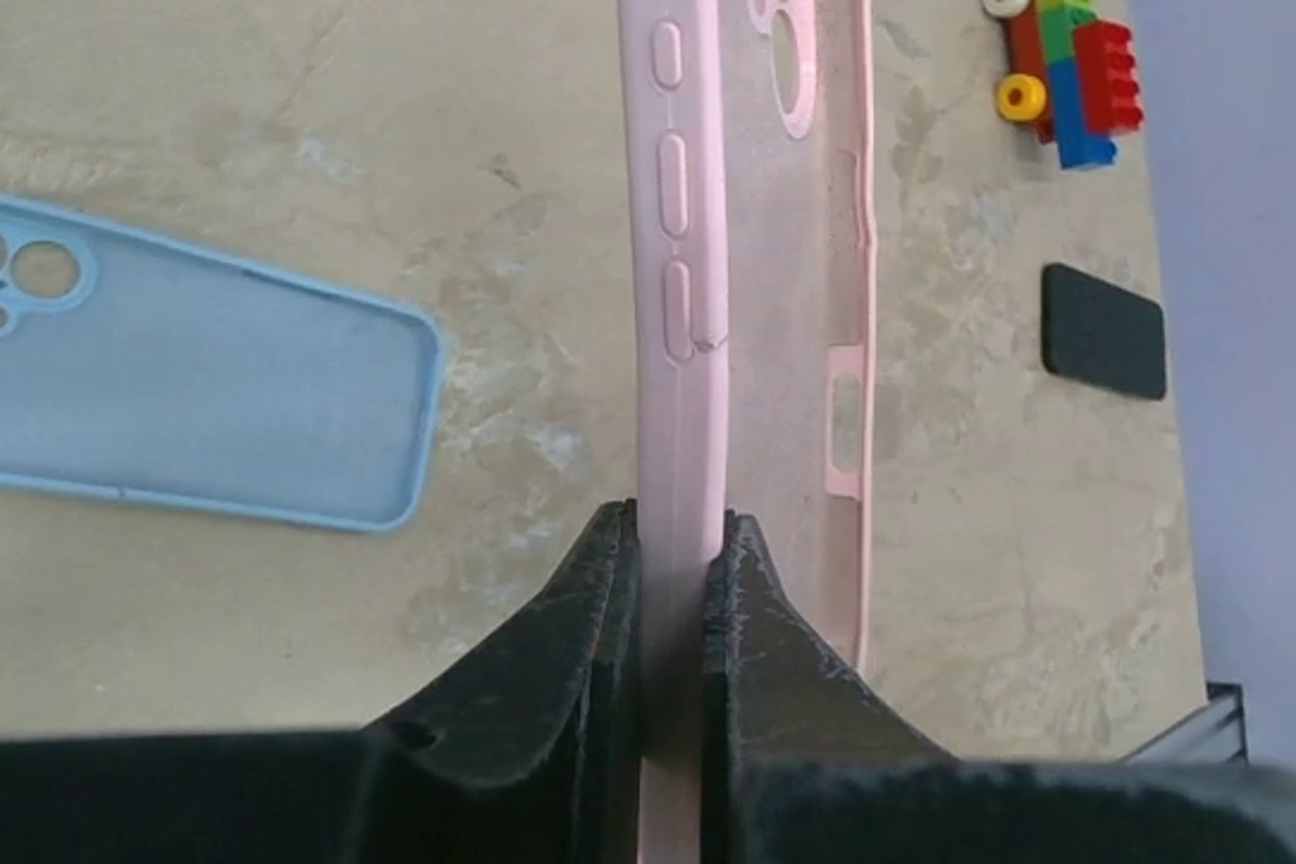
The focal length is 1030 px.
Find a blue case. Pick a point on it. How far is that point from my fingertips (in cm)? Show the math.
Where the fingertips would meet: at (681, 531), depth: about 14.8 cm
Blue case: at (99, 363), depth: about 28.9 cm
Forward = object depth - fingertip depth = 28.9 - 14.8 = 14.1 cm
Right of the fingertips: about -17.3 cm
Down from the fingertips: about -2.4 cm
Total distance = sqrt(forward^2 + right^2 + down^2) = sqrt(14.1^2 + (-17.3)^2 + (-2.4)^2) = 22.4 cm
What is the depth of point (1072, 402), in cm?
65.4
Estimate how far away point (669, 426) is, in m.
0.121
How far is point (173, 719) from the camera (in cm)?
29.6
